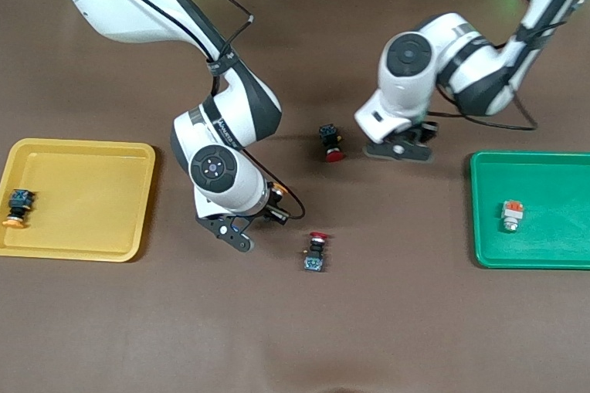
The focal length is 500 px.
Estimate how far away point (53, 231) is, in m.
1.083
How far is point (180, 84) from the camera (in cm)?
120.8
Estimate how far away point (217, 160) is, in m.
0.728
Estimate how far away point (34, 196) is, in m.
1.112
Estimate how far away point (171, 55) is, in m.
1.235
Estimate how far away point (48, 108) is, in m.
1.190
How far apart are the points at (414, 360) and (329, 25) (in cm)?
78.9
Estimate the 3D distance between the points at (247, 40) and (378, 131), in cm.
54.5
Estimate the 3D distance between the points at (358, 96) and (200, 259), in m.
0.511
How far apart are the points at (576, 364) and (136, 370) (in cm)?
85.7
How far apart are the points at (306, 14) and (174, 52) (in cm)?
34.0
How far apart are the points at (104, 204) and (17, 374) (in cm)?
36.2
